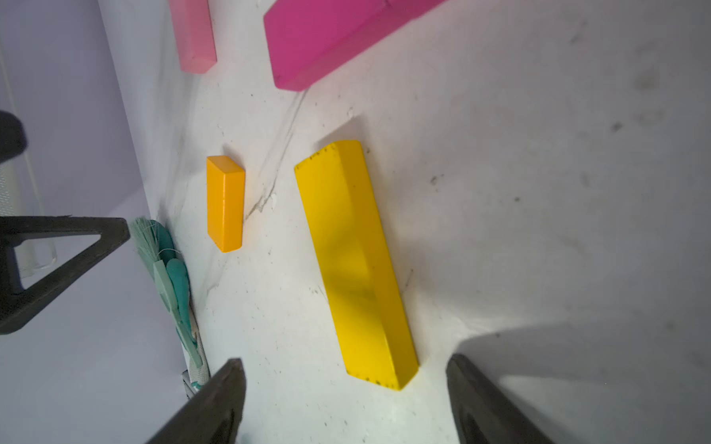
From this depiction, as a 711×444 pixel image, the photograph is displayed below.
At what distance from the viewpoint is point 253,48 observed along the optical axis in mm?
144

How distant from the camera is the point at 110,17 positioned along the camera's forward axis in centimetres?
37.6

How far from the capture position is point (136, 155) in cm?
42.6

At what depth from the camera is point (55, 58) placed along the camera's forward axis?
399 mm

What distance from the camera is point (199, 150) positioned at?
22.7 centimetres

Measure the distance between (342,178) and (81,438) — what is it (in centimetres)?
65.7

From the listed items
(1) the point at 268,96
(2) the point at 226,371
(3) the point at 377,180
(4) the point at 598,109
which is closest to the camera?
(4) the point at 598,109

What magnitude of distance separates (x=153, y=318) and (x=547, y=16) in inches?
25.12

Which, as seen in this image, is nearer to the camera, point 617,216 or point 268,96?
point 617,216

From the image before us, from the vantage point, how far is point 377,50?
0.095 m

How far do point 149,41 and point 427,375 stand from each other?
37.4 centimetres

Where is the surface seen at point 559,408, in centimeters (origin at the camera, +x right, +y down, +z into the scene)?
(5.9, 5.0, 8.0)

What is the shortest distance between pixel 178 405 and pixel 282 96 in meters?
0.638

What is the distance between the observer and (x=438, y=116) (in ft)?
0.281

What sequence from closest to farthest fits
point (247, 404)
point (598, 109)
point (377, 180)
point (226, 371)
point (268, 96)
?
point (598, 109) → point (226, 371) → point (377, 180) → point (268, 96) → point (247, 404)

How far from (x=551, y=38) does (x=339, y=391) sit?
16.8cm

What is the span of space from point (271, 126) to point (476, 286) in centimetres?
12.5

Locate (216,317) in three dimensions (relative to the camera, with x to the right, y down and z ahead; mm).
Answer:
(-155, 98, 290)

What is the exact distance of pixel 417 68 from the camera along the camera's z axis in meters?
0.087

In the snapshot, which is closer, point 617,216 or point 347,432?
point 617,216

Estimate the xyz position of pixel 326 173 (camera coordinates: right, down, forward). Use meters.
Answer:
(-0.012, -0.018, 0.104)

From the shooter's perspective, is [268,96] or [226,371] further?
[268,96]

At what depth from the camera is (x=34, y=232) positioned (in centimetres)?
16.4
